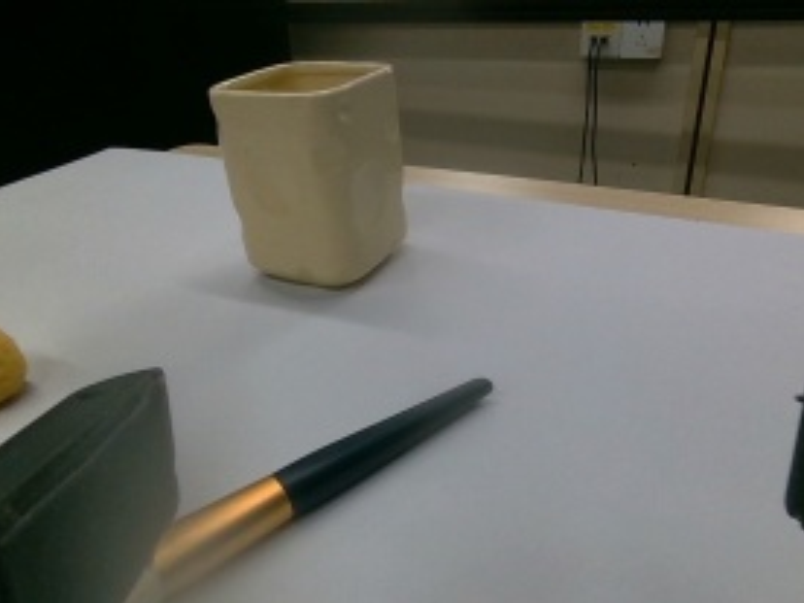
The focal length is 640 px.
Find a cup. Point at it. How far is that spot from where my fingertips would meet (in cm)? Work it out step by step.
Where the fingertips would meet: pixel (471, 384), depth ≈ 11.2 cm
Cup: pixel (310, 167), depth ≈ 32.0 cm
Ahead = object depth − fingertip depth = 32.0 − 11.2 = 20.8 cm
Right of the fingertips ≈ -6.5 cm
Down from the fingertips ≈ -9.8 cm
Total distance = √(ahead² + right² + down²) = √(20.8² + (-6.5)² + (-9.8)²) = 23.9 cm
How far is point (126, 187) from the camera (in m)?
0.55
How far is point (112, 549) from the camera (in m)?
0.07
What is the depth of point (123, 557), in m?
0.08
